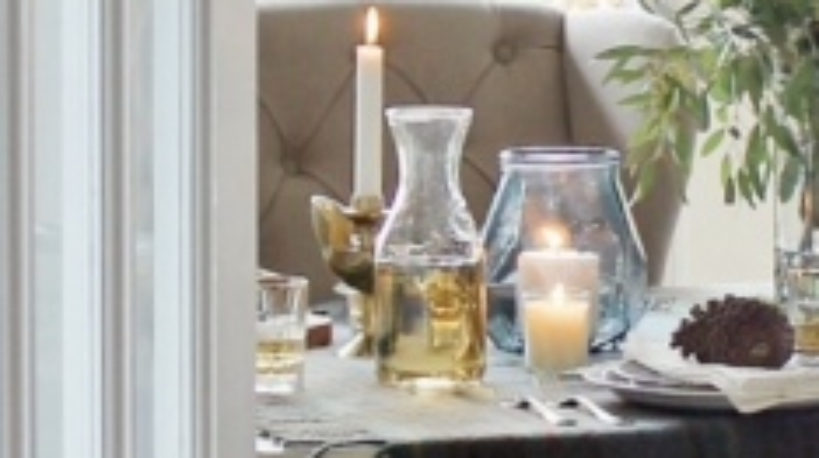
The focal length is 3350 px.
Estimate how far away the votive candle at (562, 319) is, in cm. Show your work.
Edge pixels: (555, 251), (555, 375)
True span ~ 11.0 cm
Apparent span = 375 - 251 = 124 px
Distance from the camera = focal length * true span / apparent span = 3350 * 11.0 / 124 = 297.2 cm
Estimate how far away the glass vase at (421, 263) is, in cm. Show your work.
Edge pixels: (429, 104), (429, 384)
True span ~ 24.8 cm
Apparent span = 384 - 104 = 280 px
Distance from the camera = focal length * true span / apparent span = 3350 * 24.8 / 280 = 296.7 cm
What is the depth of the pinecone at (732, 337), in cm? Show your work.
Edge pixels: (673, 332), (795, 339)
True span ~ 10.6 cm
Apparent span = sqrt((795 - 673)**2 + (339 - 332)**2) = 122 px
Distance from the camera = focal length * true span / apparent span = 3350 * 10.6 / 122 = 291.1 cm
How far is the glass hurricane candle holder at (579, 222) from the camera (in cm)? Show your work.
Edge pixels: (592, 147), (592, 355)
True span ~ 19.4 cm
Apparent span = 355 - 147 = 208 px
Distance from the camera = focal length * true span / apparent span = 3350 * 19.4 / 208 = 312.5 cm
